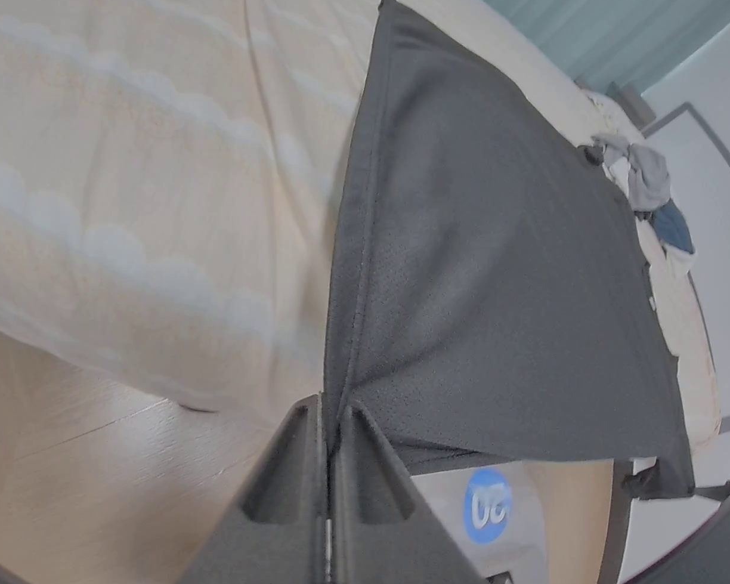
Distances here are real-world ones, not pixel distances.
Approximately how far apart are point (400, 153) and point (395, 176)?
20 mm

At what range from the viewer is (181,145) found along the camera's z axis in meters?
0.105

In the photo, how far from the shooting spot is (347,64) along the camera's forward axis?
0.612ft

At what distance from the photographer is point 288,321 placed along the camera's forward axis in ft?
0.385

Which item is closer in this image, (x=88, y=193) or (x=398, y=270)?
(x=88, y=193)

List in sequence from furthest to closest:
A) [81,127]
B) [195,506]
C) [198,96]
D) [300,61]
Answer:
[195,506] → [300,61] → [198,96] → [81,127]

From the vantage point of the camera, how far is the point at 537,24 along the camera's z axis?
110.8 cm

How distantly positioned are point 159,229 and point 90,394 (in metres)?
0.474

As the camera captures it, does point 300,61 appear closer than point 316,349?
No

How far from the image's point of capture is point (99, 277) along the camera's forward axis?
0.088 metres

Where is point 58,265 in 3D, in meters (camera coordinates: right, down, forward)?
(-0.112, -0.006, 0.081)

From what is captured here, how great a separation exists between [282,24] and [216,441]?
1.860ft

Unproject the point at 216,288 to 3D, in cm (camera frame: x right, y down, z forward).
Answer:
(-5.4, 0.0, 10.5)

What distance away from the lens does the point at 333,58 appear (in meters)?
0.181

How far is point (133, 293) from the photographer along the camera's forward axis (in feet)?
0.309

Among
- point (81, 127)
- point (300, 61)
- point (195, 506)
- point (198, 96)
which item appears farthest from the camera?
point (195, 506)

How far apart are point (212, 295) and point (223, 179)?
4.8cm

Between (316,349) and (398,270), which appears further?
(398,270)

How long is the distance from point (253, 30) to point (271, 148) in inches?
4.09

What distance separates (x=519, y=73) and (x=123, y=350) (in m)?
0.713

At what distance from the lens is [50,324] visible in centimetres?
10.1

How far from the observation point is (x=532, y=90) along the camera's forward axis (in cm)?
46.9

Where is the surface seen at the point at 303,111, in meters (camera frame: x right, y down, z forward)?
(-0.032, -0.097, 0.147)
